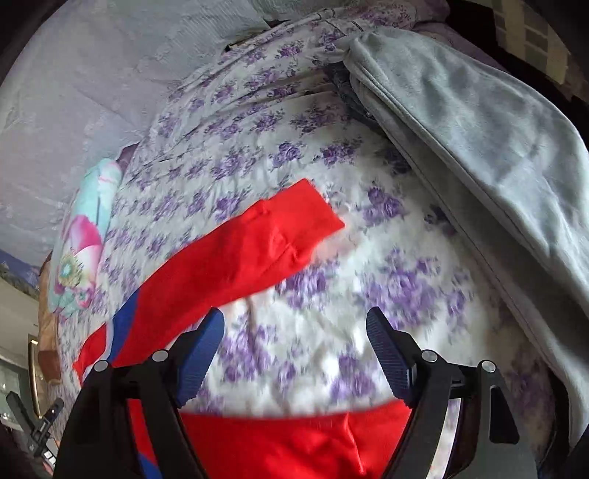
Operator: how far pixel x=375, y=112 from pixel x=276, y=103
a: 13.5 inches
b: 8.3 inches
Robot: b
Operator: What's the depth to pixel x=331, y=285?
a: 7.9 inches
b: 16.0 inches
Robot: a
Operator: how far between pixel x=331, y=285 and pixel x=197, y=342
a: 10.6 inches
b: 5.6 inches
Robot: b
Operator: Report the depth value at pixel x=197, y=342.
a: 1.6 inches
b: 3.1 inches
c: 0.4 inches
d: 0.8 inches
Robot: b
